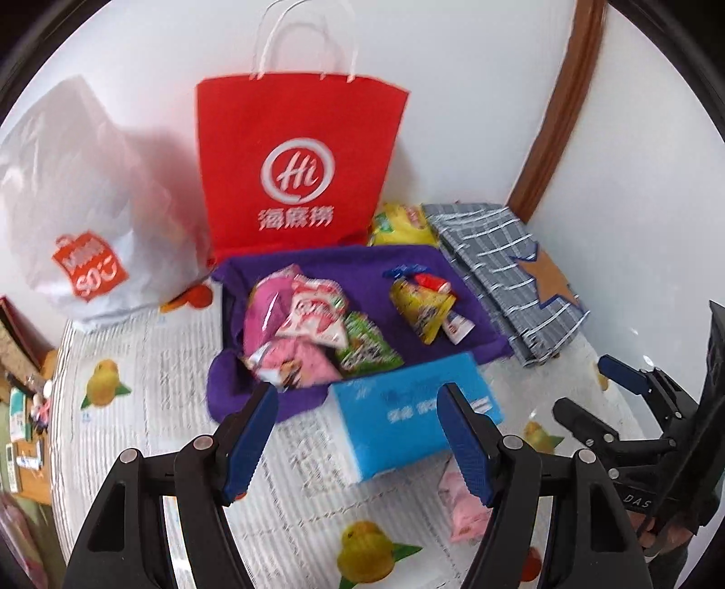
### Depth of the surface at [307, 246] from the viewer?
15.0 in

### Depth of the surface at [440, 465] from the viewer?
9.9 in

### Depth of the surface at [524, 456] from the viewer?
2.5 in

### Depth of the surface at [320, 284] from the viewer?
11.5 in

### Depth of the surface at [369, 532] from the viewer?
7.8 in

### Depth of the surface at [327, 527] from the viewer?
7.7 in

